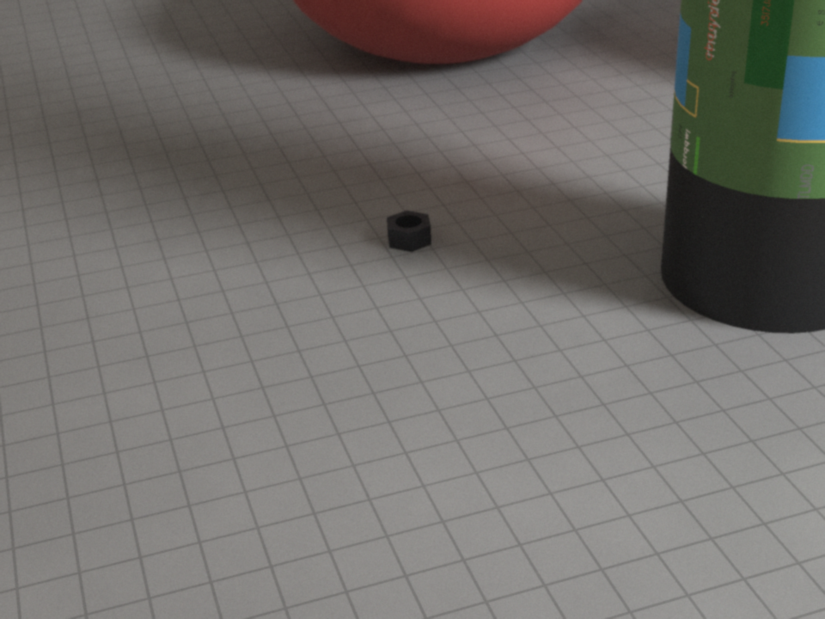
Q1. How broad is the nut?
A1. approx. 1.3 centimeters

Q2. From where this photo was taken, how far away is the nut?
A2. approx. 37.2 centimeters

